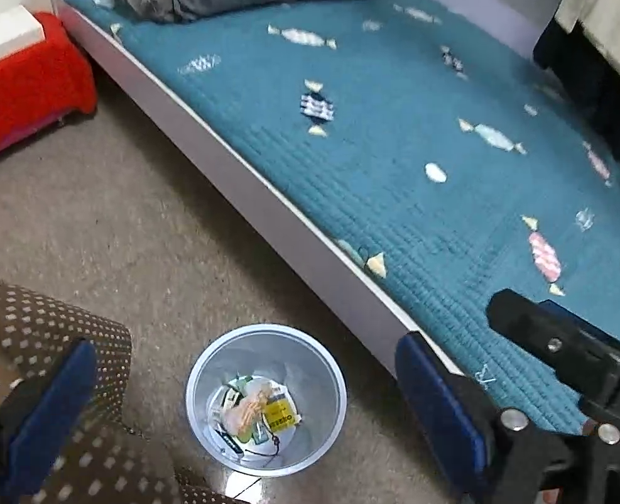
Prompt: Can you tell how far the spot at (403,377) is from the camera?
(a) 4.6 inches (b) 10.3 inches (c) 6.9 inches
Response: (a) 4.6 inches

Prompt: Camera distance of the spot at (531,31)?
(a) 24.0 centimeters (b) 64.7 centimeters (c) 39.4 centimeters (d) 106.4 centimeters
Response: (d) 106.4 centimeters

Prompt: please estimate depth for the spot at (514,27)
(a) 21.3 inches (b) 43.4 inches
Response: (b) 43.4 inches

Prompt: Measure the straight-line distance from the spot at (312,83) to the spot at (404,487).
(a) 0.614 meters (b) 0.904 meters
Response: (b) 0.904 meters

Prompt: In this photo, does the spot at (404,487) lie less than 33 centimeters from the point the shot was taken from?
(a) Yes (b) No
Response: (b) No

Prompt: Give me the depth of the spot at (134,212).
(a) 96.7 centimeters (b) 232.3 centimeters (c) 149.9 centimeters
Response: (a) 96.7 centimeters

